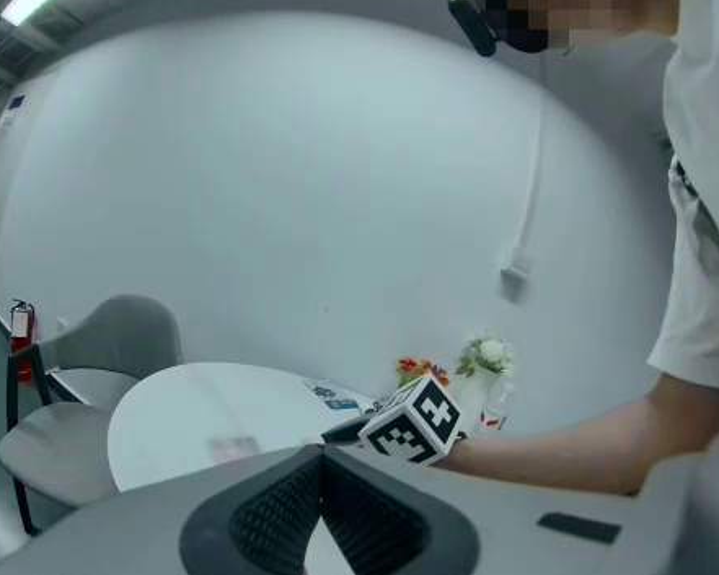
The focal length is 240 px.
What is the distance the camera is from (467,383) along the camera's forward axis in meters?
0.71

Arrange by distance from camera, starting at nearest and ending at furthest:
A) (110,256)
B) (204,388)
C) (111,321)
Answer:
(204,388), (111,321), (110,256)

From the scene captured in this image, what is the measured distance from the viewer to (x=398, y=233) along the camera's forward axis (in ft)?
2.55

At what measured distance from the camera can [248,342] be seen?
732 millimetres

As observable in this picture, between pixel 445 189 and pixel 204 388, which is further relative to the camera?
pixel 445 189

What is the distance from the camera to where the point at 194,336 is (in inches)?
28.28

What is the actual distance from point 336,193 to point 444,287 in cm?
44.9

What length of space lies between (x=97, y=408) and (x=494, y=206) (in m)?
1.48

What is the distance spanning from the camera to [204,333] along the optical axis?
721 mm

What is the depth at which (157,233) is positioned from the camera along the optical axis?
726 millimetres

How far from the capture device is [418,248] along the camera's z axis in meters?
0.78

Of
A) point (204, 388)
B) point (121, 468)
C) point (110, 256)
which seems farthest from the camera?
point (110, 256)

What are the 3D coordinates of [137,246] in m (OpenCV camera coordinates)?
(-0.835, -0.190, 0.720)

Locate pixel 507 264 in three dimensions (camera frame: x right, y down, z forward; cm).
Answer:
(48.6, -8.4, 77.4)

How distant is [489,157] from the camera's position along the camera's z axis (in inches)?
31.83

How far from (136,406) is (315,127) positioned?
0.92 m

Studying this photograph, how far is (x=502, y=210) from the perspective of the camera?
804 mm

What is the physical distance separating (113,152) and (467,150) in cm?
145.2

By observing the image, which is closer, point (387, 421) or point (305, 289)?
point (387, 421)

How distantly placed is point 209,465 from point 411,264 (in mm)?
718

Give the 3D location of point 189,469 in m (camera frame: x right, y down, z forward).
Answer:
(-0.214, 0.235, 0.216)

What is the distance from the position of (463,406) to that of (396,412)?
0.61 meters

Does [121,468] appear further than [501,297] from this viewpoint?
No
